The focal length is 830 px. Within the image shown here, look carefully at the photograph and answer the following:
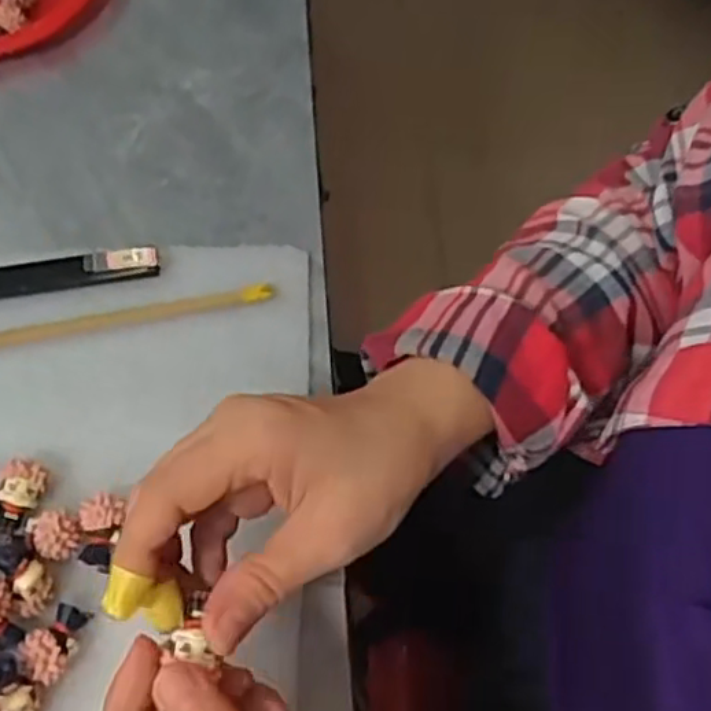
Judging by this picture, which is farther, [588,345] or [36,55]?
[36,55]

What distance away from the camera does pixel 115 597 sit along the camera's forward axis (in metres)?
0.252

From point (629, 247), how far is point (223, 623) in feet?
0.774

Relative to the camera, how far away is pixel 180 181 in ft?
1.435

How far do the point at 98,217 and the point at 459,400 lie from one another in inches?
8.61

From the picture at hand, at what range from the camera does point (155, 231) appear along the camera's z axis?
0.415 m

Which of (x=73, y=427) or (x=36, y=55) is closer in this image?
(x=73, y=427)

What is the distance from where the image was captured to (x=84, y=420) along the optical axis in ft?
1.211

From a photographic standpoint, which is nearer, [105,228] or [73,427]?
[73,427]

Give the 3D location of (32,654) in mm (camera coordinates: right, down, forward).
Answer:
(-123, 113, 306)

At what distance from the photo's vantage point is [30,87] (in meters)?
0.450

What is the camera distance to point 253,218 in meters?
0.430

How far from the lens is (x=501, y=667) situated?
444mm

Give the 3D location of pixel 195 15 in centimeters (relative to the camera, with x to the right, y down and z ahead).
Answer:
(-9.5, -20.0, 48.5)

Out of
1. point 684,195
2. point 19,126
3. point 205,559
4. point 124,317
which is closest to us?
point 205,559

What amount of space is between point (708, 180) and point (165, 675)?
26.5 cm

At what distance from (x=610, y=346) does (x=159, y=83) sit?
0.285m

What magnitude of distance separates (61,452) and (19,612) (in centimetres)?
7.2

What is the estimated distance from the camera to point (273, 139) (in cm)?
45.8

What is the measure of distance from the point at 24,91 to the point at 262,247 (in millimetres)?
168

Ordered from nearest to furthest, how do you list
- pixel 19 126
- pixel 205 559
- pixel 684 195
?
pixel 205 559 → pixel 684 195 → pixel 19 126

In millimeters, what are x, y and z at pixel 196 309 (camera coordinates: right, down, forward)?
(-77, -22, 394)

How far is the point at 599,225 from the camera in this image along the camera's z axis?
1.221 feet
